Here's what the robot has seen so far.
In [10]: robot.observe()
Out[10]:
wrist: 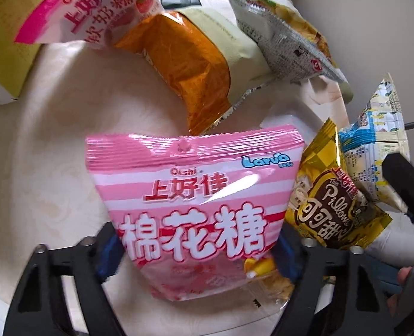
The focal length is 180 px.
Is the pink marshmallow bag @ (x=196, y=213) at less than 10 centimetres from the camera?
yes
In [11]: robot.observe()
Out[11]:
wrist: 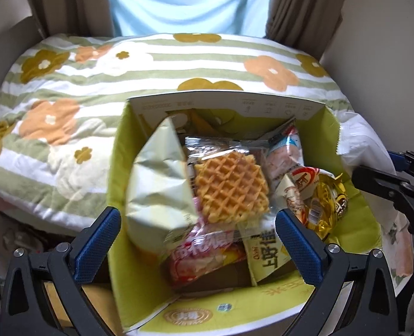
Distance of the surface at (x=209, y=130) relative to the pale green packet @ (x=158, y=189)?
15.6 centimetres
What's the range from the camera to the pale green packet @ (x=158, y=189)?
14.6 centimetres
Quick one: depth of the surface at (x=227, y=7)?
85.3 centimetres
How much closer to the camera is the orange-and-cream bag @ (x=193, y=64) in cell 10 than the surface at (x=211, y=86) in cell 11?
58.1 centimetres
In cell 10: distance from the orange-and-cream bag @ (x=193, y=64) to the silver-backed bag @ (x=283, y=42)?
8.1 centimetres
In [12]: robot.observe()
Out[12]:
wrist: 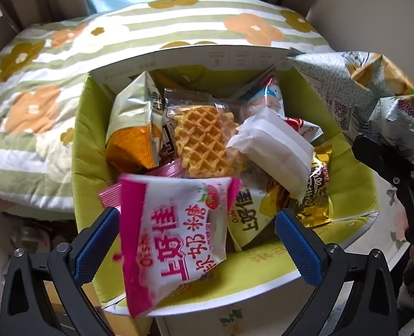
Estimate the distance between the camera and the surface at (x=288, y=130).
19.0 centimetres
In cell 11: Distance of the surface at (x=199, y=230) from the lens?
18.3 centimetres
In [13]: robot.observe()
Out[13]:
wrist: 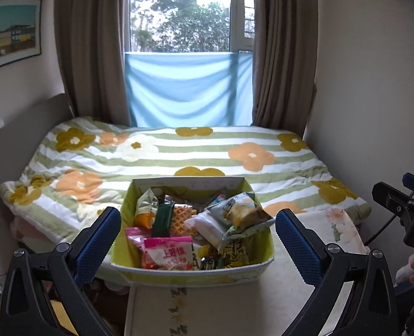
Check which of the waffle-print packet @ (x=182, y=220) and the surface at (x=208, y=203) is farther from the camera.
the surface at (x=208, y=203)
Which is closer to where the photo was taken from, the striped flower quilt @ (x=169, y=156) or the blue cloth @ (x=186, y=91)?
the striped flower quilt
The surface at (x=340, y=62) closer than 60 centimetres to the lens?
no
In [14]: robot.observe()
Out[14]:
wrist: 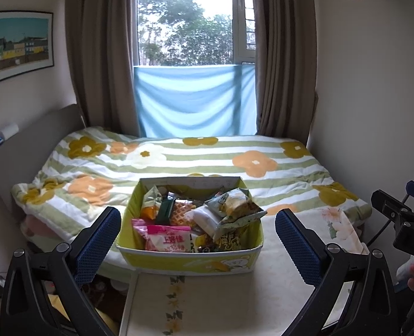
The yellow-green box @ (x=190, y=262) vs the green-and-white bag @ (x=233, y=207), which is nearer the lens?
the yellow-green box
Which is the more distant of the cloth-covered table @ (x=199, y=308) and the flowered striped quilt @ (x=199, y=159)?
the flowered striped quilt
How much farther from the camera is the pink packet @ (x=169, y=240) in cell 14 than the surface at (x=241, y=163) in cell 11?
18.4 centimetres
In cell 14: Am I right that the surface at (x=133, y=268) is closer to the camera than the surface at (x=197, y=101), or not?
yes
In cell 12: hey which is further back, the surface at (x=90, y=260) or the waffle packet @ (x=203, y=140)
the waffle packet @ (x=203, y=140)
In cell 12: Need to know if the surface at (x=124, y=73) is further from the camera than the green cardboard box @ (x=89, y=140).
yes
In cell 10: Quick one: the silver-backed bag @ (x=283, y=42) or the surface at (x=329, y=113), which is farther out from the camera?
the surface at (x=329, y=113)
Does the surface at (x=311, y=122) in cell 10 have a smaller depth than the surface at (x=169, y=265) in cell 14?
yes
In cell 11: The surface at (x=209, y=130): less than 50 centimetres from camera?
yes
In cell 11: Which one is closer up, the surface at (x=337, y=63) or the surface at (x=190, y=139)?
the surface at (x=190, y=139)
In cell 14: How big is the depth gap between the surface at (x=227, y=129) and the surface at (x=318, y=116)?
35.8 centimetres
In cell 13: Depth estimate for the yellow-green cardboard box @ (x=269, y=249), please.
33.0 centimetres
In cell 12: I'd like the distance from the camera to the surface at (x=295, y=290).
22.1 centimetres
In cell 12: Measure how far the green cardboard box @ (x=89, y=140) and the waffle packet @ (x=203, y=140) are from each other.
12.3 centimetres
